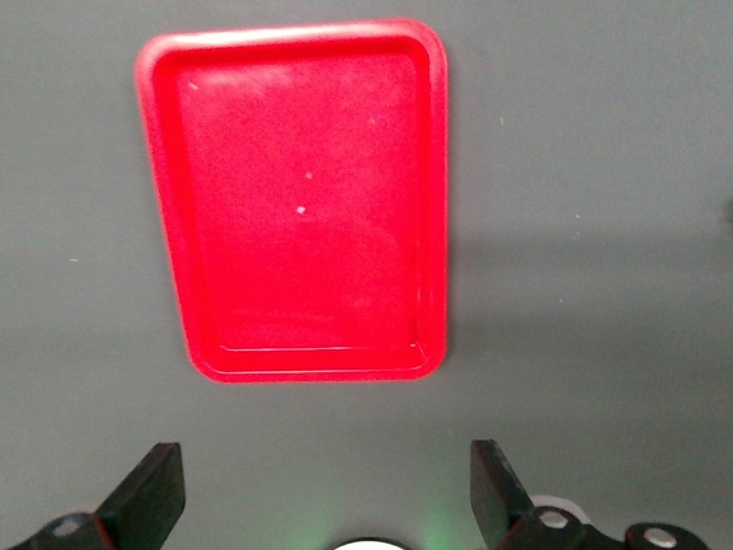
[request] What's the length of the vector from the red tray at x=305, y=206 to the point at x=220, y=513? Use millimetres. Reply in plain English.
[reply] The red tray at x=305, y=206 and the point at x=220, y=513 sit about 413 mm from each other.
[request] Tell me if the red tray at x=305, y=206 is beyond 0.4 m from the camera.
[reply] Yes
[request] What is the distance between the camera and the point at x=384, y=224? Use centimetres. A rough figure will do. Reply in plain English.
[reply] Measured from the camera, the point at x=384, y=224 is 48 cm away.
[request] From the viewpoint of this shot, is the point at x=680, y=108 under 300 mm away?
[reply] No
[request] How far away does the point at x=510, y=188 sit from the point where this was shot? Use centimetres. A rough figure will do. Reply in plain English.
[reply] The camera sees the point at x=510, y=188 at a depth of 47 cm.
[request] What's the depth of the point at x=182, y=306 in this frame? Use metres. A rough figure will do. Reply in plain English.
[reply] The range from the camera to the point at x=182, y=306 is 0.50 m.
